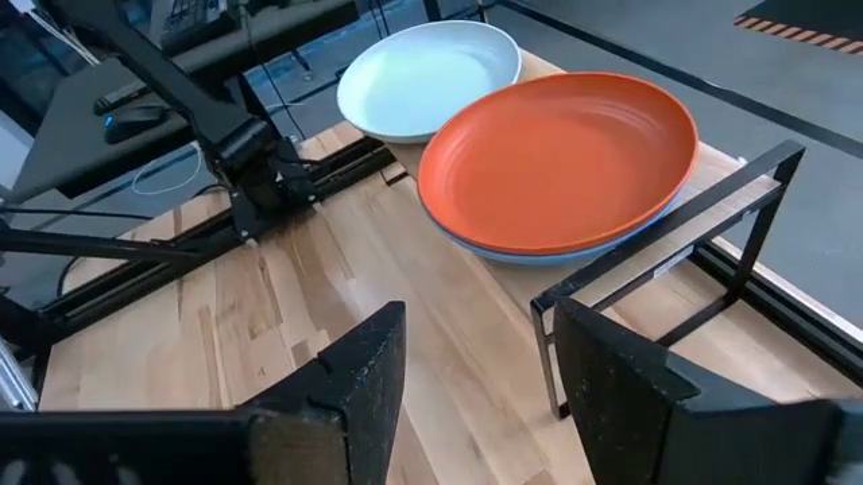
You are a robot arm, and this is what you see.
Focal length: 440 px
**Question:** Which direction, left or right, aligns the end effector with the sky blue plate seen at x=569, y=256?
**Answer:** right

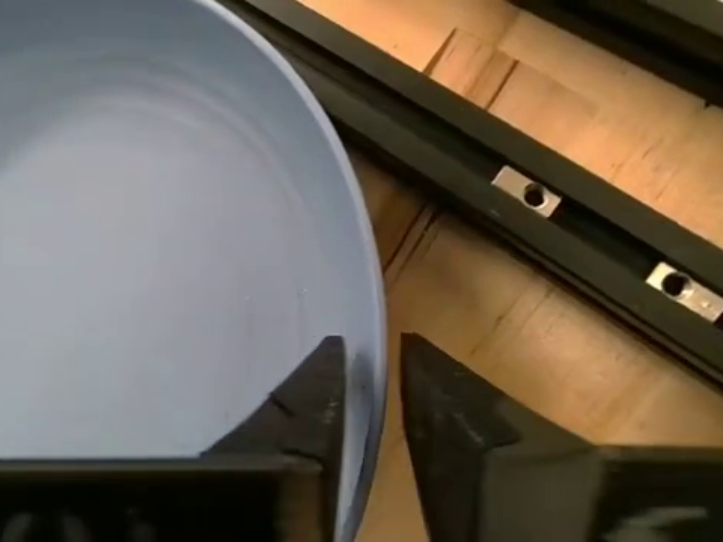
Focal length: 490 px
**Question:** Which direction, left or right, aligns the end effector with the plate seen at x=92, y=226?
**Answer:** left

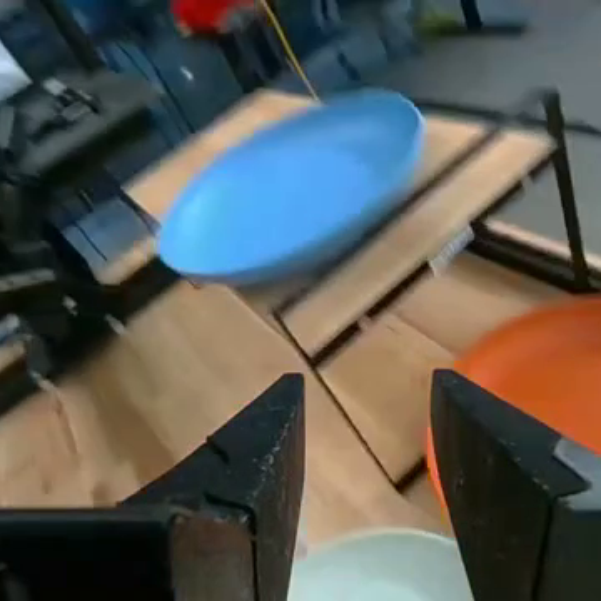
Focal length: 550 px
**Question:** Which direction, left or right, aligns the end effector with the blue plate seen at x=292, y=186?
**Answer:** left

